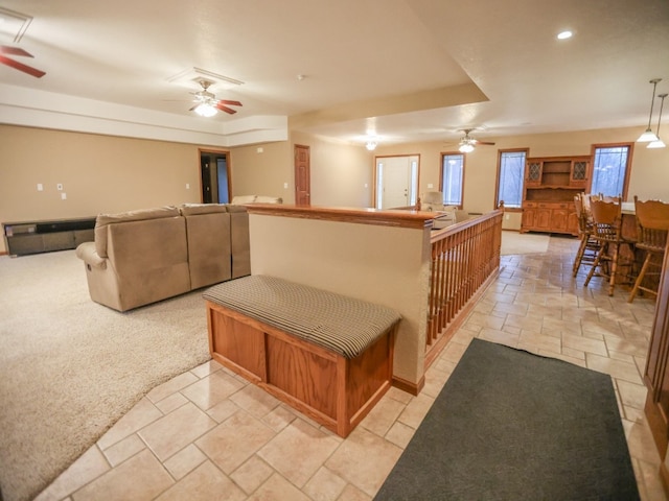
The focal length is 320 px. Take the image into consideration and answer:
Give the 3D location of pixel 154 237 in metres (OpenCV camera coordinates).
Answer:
(-1.85, -0.13, 3.30)

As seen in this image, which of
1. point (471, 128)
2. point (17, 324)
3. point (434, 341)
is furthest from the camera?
point (471, 128)

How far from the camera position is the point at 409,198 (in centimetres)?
1019

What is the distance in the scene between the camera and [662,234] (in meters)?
3.30

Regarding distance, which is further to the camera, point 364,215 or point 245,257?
point 245,257

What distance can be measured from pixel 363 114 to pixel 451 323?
4.43 m

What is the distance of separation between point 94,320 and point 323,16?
11.6ft

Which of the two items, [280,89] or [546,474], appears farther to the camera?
[280,89]

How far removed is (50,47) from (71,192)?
3.40 metres

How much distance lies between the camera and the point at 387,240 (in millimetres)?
1965

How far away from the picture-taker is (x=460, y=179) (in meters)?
9.23

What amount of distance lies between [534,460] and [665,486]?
19.5 inches

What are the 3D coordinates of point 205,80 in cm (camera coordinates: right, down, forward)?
(-185, -243, 461)

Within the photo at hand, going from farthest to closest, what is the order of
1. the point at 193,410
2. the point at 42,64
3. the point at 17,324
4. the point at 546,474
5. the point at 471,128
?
1. the point at 471,128
2. the point at 42,64
3. the point at 17,324
4. the point at 193,410
5. the point at 546,474

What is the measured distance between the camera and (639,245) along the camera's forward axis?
137 inches

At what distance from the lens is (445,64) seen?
3984 millimetres

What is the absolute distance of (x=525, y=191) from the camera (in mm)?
8234

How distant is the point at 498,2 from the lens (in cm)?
225

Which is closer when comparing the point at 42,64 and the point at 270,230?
the point at 270,230

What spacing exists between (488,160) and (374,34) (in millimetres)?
6645

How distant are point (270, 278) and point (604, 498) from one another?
7.36ft

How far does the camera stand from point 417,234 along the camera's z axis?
184 centimetres

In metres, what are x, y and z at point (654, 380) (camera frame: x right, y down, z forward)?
(1.75, 0.71, 1.76)
